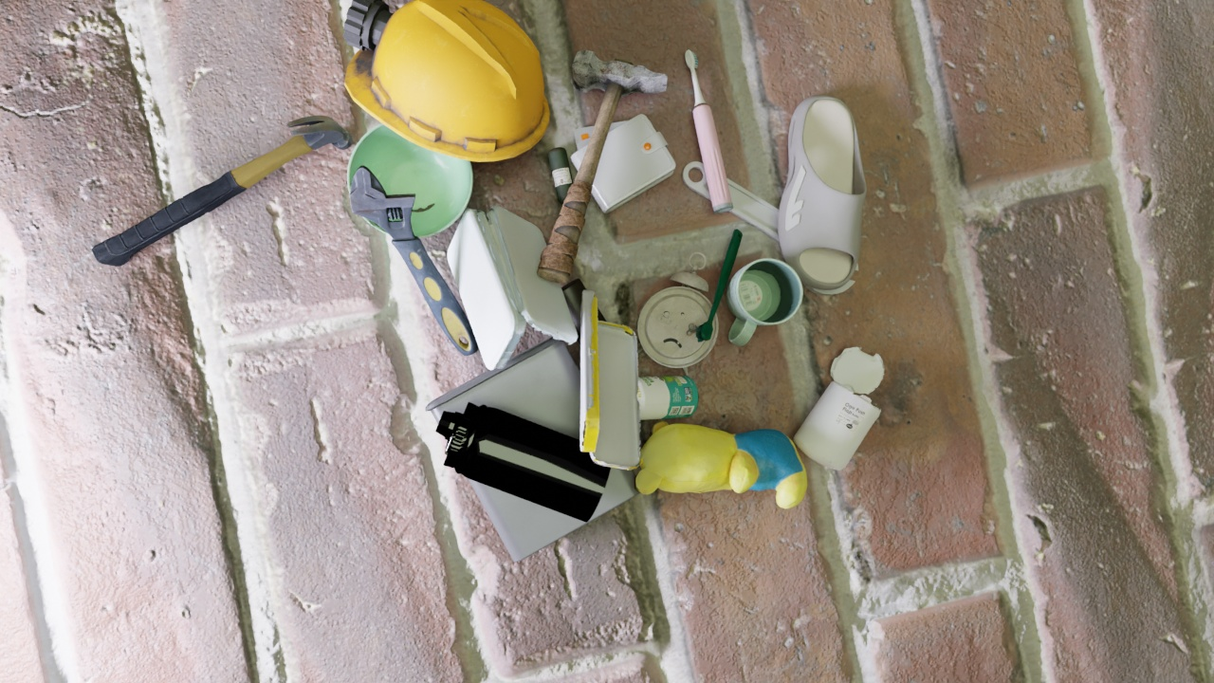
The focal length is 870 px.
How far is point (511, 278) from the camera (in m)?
1.02
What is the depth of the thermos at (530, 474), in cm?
100.0
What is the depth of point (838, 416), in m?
1.10
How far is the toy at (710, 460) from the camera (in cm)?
108.9
